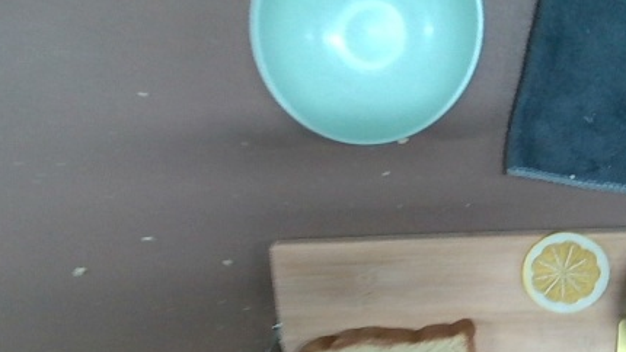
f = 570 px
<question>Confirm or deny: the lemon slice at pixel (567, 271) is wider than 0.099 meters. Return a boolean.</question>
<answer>False</answer>
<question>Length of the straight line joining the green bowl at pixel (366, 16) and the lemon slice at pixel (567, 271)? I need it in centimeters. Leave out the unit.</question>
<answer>21.8</answer>
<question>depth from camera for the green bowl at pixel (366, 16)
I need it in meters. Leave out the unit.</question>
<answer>0.361</answer>
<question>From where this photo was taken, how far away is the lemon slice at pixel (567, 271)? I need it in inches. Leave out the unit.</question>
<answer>15.3</answer>
